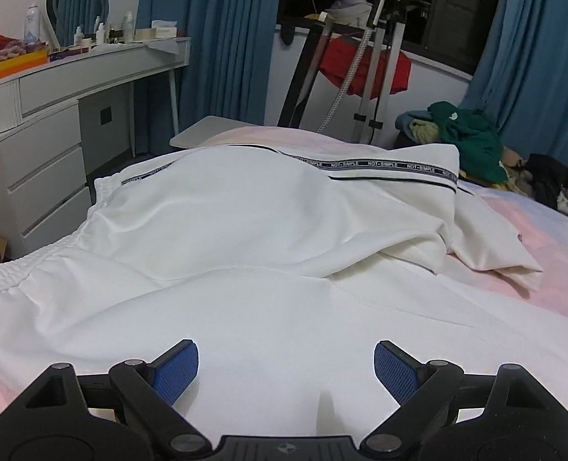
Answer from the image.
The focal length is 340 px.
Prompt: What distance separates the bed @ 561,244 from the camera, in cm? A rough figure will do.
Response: 57 centimeters

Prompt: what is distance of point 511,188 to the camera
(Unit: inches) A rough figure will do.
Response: 50 inches

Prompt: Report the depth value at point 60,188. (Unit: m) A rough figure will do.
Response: 1.08 meters

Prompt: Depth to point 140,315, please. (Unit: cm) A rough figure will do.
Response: 24 centimeters

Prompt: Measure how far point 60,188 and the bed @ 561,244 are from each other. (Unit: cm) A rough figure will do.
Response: 159 centimeters

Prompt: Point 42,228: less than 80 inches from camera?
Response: yes

